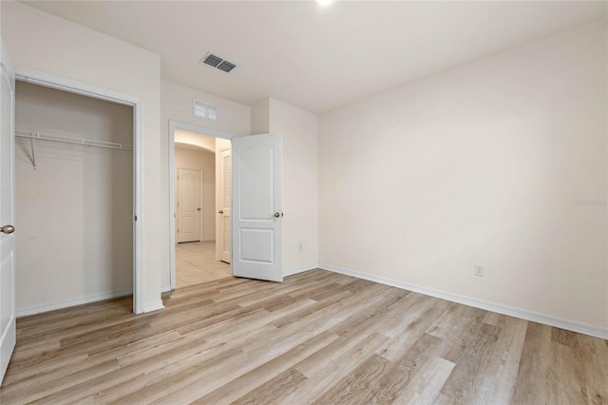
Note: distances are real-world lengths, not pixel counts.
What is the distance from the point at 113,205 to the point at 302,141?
110 inches

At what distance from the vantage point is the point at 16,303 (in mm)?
2426

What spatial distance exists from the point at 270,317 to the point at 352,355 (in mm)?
933

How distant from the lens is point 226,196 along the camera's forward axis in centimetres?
466

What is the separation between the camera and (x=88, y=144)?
2.83 m

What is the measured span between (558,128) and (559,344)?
6.16 feet

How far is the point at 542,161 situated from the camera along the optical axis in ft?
7.84

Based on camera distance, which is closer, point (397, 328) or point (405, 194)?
point (397, 328)

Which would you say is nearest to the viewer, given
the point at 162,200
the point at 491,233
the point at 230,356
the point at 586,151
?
the point at 230,356

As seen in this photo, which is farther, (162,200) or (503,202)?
(162,200)

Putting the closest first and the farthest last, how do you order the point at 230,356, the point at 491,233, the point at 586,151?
the point at 230,356 → the point at 586,151 → the point at 491,233

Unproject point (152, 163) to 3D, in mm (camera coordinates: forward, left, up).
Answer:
(2625, 1588, 413)

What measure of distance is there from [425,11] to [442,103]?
1.20 metres

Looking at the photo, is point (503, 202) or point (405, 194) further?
point (405, 194)

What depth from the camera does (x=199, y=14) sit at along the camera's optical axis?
84.6 inches

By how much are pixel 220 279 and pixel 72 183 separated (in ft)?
6.97

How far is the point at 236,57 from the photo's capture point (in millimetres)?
2775

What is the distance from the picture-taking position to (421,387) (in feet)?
5.11

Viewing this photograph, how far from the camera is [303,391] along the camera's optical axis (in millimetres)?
1513

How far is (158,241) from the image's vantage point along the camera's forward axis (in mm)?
2680

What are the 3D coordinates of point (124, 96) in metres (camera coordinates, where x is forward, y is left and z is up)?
(2.48, 1.77, 1.05)

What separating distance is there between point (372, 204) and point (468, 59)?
6.68 ft

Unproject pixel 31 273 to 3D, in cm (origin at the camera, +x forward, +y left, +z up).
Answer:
(252, 274, -71)
